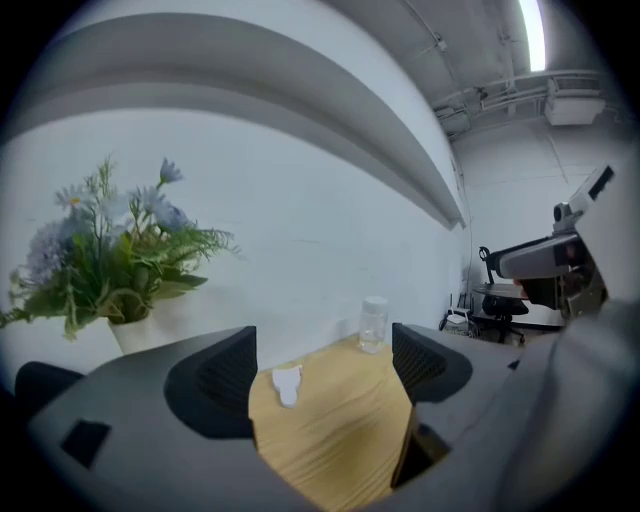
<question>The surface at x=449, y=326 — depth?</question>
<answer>That's 112.8 cm.</answer>
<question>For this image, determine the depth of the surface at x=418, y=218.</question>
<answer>Looks like 80.9 cm.</answer>
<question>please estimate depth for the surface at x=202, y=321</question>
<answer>The surface at x=202, y=321 sits about 22.4 cm away.</answer>
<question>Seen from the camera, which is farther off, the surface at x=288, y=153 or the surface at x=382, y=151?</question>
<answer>The farther one is the surface at x=382, y=151.</answer>
